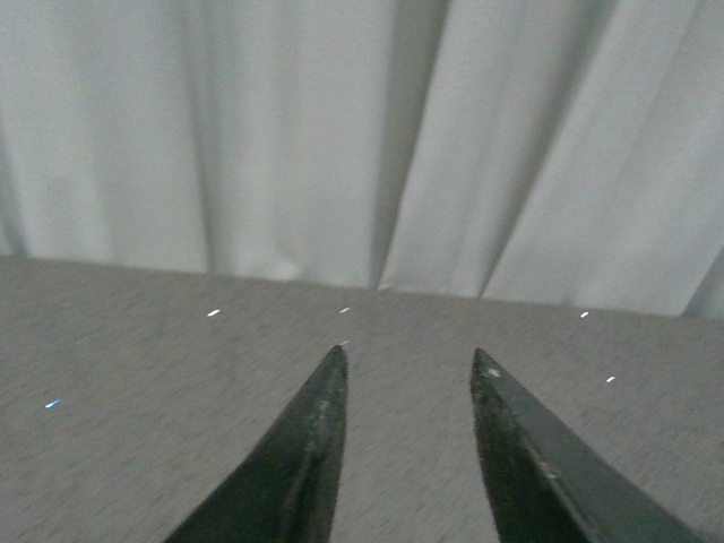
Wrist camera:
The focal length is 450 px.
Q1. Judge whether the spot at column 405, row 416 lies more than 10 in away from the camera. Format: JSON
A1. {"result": true}

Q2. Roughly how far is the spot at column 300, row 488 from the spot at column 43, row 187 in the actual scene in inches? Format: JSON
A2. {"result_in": 21.1}

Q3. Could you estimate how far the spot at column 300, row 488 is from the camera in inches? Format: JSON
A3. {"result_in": 2.4}

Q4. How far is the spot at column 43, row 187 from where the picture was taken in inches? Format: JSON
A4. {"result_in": 18.4}

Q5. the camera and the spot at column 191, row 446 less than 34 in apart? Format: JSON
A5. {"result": true}

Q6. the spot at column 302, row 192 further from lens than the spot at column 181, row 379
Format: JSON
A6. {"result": true}

